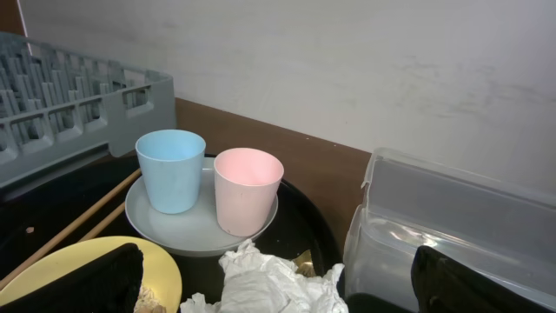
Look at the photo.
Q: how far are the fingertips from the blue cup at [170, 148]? 29.3 cm.
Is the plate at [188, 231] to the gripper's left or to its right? Left.
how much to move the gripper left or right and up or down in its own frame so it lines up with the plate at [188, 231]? 10.4 cm left, then 14.7 cm down.
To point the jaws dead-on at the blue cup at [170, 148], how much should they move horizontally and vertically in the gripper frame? 13.3 cm left, then 6.7 cm down.
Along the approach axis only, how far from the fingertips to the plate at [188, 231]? 19.0 cm.
